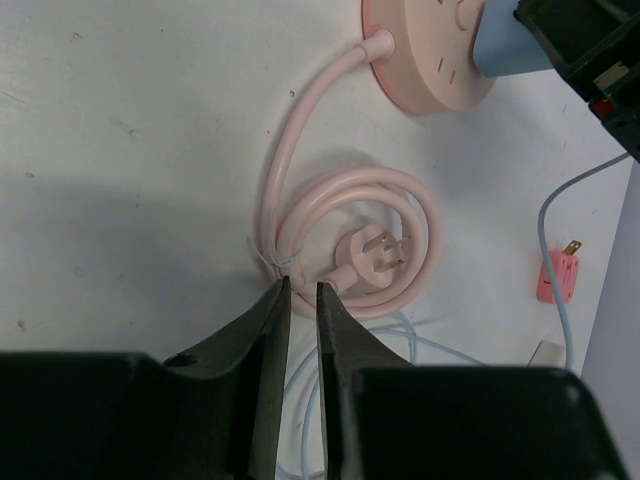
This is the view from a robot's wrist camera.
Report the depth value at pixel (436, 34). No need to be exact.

Roughly 20 centimetres from the viewpoint.

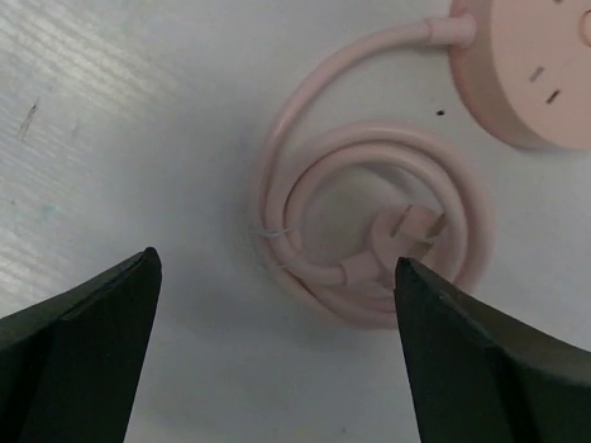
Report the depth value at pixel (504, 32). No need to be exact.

Roughly 19 centimetres from the viewpoint.

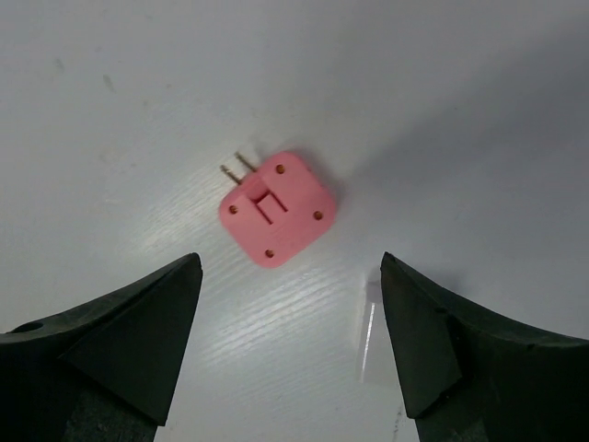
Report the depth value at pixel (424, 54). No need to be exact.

Roughly 20 centimetres from the viewpoint.

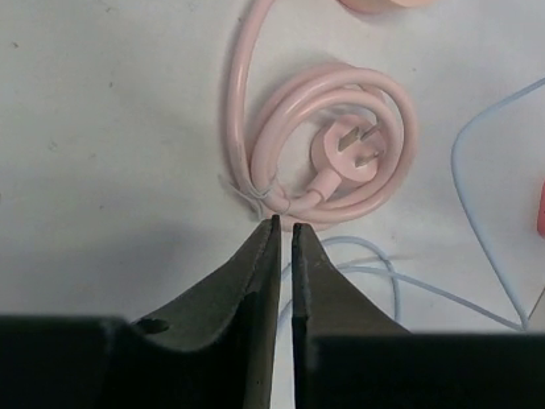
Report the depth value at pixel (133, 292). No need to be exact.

Roughly 22 centimetres from the viewpoint.

